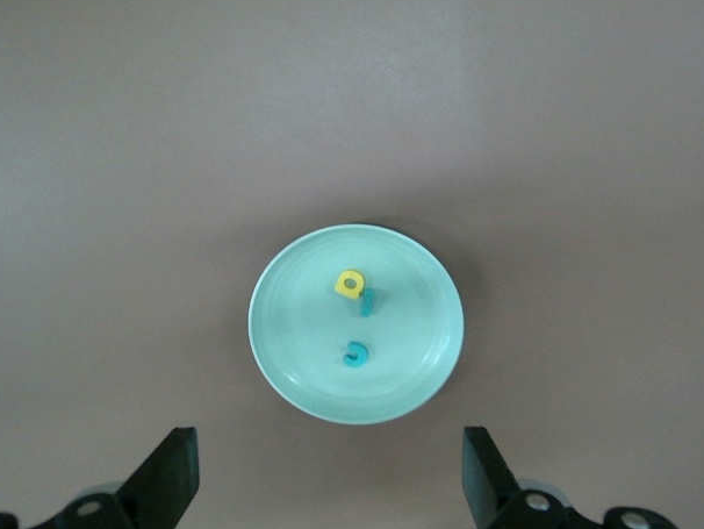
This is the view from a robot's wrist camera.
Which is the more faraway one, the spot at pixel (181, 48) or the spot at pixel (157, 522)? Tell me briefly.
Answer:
the spot at pixel (181, 48)
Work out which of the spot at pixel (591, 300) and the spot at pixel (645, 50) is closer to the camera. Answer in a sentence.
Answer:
The spot at pixel (645, 50) is nearer the lens.
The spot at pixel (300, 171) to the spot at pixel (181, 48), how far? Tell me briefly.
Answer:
Somewhere around 5.5 inches.
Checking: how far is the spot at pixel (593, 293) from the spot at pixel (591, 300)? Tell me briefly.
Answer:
Just about 0.3 inches.
